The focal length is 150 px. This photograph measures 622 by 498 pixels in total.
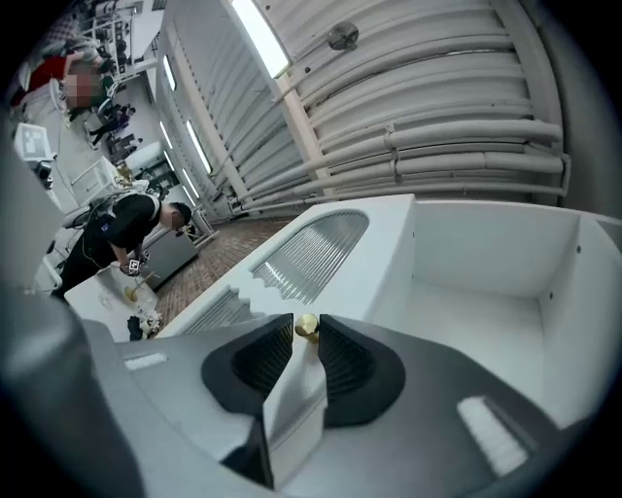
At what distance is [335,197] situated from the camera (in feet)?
3.653

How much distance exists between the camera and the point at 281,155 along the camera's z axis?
167.5cm

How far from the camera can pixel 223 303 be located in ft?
0.787

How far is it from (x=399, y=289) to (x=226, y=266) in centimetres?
128.2

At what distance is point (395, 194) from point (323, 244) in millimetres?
824

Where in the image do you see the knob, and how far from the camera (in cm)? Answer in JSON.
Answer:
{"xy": [308, 326], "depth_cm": 11.3}

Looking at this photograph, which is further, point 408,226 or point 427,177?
point 427,177

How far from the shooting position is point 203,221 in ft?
7.679

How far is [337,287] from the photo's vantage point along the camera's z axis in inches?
6.50

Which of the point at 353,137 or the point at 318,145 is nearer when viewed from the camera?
the point at 353,137

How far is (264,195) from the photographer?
6.014 feet

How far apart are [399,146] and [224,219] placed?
13.263 ft

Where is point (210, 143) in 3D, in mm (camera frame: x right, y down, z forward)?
(-1811, -1912, 2120)

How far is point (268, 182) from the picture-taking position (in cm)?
151.2

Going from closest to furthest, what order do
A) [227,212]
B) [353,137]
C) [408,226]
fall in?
[408,226], [353,137], [227,212]

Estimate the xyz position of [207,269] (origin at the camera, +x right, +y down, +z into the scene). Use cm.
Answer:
(-100.8, 24.6, 130.9)

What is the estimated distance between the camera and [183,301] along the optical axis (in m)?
0.973

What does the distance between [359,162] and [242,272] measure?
4.299 ft
